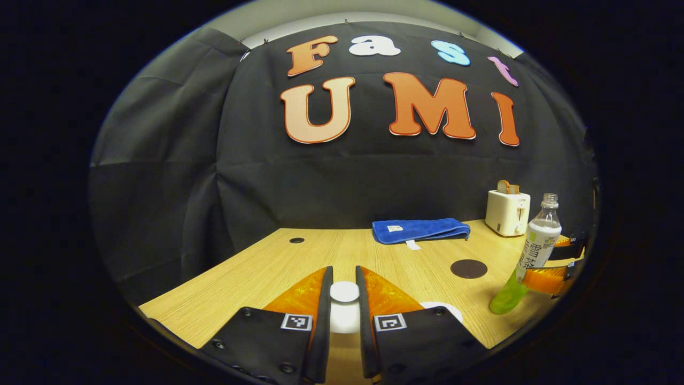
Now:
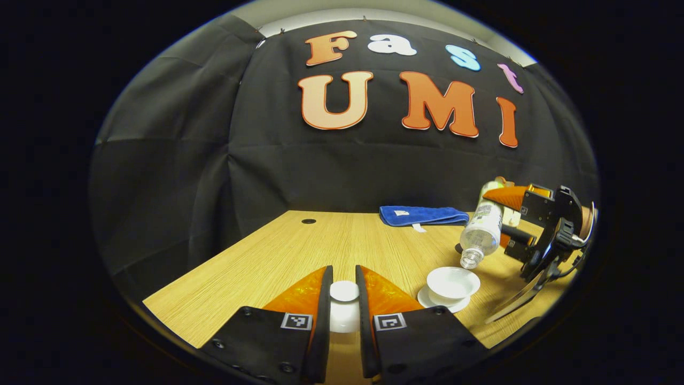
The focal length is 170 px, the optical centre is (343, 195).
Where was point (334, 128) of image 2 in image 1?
[318, 141]
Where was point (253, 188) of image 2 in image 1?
[242, 206]
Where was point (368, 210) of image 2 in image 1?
[361, 226]
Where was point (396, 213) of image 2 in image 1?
[389, 228]
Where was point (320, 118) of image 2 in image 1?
[303, 131]
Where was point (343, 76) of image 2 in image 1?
[324, 84]
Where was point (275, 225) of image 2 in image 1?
[262, 245]
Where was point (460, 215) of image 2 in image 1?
[460, 227]
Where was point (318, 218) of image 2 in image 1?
[307, 237]
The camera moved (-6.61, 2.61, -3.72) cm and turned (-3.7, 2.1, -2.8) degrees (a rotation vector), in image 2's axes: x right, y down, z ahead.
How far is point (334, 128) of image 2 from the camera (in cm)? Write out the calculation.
Match in image 1: (318, 141)
Lens distortion: too large to triangulate
Depth ≈ 60.1 cm
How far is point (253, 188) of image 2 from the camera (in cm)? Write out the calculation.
Match in image 1: (242, 206)
Lens distortion: too large to triangulate
Depth ≈ 66.3 cm
